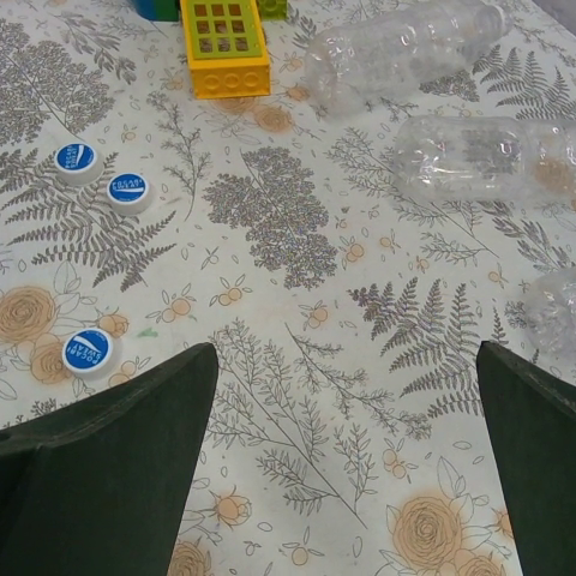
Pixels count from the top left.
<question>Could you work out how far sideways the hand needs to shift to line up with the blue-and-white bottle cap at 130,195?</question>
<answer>Close to 15.6 centimetres left.</answer>
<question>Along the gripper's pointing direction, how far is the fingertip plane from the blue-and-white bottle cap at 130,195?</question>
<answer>I'd say 18.5 centimetres.</answer>
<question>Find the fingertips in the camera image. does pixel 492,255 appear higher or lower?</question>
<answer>In the camera image, pixel 492,255 appears higher than the fingertips.</answer>
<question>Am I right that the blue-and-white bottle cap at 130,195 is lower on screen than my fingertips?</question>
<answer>No.</answer>
